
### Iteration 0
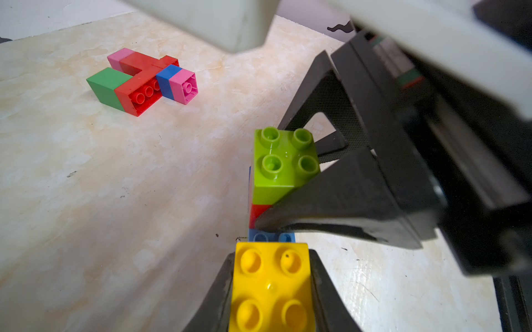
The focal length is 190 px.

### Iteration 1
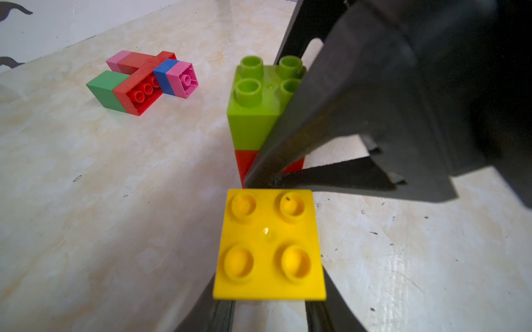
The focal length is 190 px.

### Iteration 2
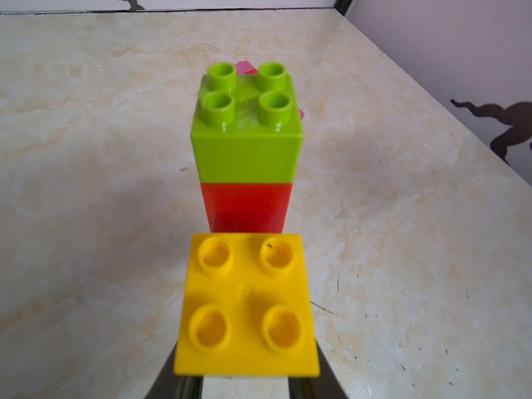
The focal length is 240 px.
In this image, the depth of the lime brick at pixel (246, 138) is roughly 0.065 m.
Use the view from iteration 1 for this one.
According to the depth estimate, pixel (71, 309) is 0.125 m from the camera.
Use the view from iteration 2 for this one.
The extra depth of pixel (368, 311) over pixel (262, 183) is 0.178 m.
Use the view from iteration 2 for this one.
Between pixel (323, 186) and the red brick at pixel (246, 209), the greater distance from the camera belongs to pixel (323, 186).
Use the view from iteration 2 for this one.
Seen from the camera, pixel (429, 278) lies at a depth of 0.306 m.
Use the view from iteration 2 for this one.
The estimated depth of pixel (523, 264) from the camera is 0.382 m.
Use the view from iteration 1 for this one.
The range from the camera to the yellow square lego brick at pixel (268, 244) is 0.062 m.
